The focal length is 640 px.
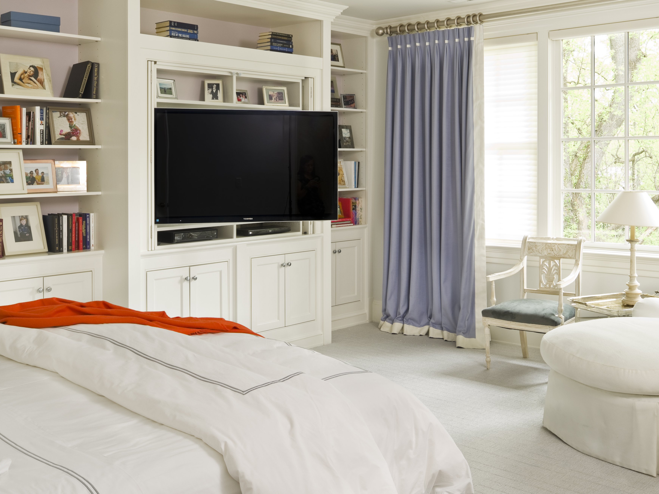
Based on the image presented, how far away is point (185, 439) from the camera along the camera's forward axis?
1.51 metres

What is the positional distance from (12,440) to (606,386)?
2299 mm

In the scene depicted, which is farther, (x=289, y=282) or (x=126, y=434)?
(x=289, y=282)

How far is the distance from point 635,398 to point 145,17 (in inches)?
143

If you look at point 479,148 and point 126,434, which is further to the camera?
point 479,148

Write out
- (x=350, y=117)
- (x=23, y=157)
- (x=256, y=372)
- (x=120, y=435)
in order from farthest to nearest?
1. (x=350, y=117)
2. (x=23, y=157)
3. (x=256, y=372)
4. (x=120, y=435)

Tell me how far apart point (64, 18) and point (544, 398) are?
11.8ft

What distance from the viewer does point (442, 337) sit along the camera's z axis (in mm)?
5019

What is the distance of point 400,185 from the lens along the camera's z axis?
5.12 m

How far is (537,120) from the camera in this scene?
4582mm

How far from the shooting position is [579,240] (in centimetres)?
422

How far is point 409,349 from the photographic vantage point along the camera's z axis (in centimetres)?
471

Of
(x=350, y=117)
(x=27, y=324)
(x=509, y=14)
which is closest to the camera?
(x=27, y=324)

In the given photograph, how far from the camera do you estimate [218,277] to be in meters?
4.21

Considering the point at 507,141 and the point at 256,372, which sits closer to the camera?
the point at 256,372

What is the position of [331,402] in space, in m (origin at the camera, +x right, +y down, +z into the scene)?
(0.00, 0.41, 1.70)

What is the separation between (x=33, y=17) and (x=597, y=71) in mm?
3582

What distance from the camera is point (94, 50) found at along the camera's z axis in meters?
3.82

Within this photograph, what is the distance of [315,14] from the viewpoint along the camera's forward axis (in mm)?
4550

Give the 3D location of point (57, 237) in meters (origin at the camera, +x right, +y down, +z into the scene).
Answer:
(-1.55, -0.05, 3.65)

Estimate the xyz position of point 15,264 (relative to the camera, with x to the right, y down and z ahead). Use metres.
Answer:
(-1.67, 0.10, 3.41)

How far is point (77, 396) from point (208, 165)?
243 centimetres

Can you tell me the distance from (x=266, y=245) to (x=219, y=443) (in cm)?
305
